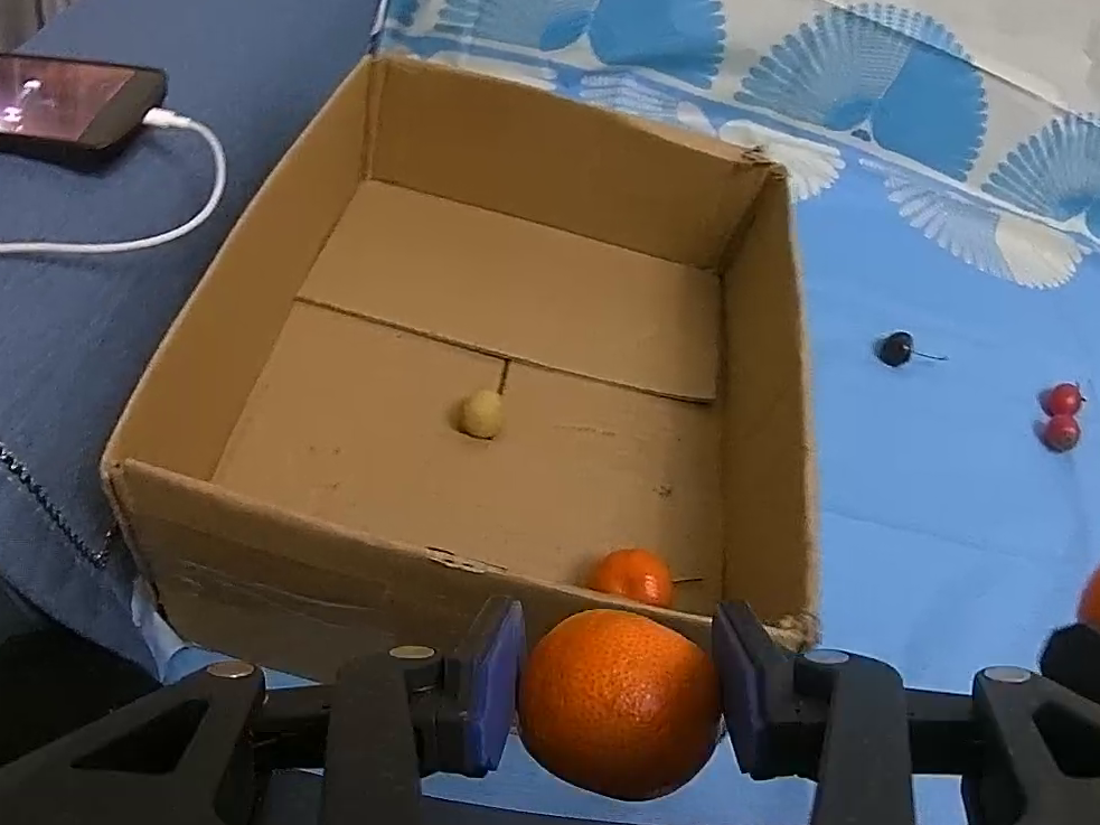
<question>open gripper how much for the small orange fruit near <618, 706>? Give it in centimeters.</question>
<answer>That'd be about 3.2 centimetres.</answer>
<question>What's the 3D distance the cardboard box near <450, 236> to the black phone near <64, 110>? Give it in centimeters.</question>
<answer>That's roughly 27.7 centimetres.</answer>
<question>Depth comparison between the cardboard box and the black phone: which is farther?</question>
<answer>I'd go with the cardboard box.</answer>
